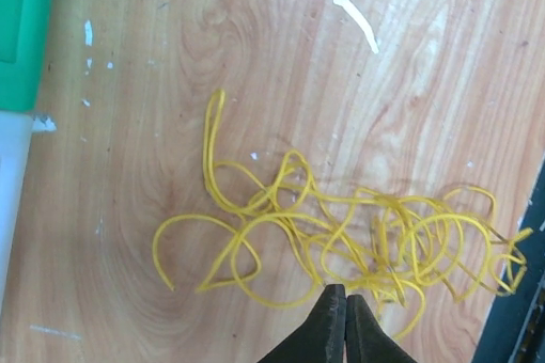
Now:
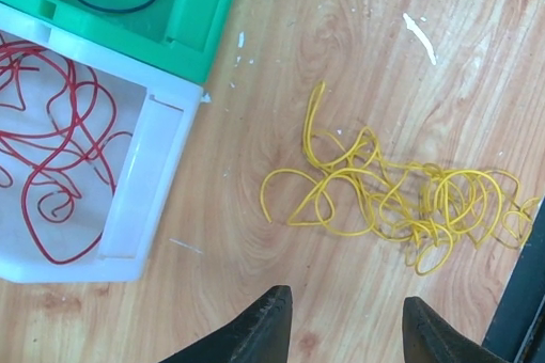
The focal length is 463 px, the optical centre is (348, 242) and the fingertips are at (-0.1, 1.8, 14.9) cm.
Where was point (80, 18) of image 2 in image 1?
out of view
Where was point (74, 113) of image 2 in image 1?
out of view
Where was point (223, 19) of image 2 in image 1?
[45, 6]
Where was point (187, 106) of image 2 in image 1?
[5, 149]
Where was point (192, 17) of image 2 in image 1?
out of view
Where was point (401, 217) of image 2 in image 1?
[350, 260]
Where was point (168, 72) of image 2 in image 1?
out of view
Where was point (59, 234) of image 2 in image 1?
out of view
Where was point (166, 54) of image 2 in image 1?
out of view
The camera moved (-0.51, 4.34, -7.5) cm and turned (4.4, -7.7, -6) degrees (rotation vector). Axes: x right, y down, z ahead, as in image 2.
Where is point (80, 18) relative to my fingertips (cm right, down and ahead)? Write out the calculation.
Same point in image 1: out of view, so can't triangulate
Estimated depth ≈ 19.5 cm
Right of the camera ≈ -11.4 cm
Down from the camera ≈ -9.6 cm
From the fingertips = (right, down, depth) - fingertips = (-11.4, -9.6, 19.5) - (-0.1, 1.8, 14.9) = (-11.3, -11.4, 4.6) cm
If I closed now, would that point be between the fingertips? no
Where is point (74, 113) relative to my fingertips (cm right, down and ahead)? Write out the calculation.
Same point in image 1: out of view, so can't triangulate
Estimated depth ≈ 27.2 cm
Right of the camera ≈ -16.3 cm
Down from the camera ≈ -7.7 cm
From the fingertips = (right, down, depth) - fingertips = (-16.3, -7.7, 27.2) - (-0.1, 1.8, 14.9) = (-16.2, -9.5, 12.3) cm
If I closed now, would that point be between the fingertips? no
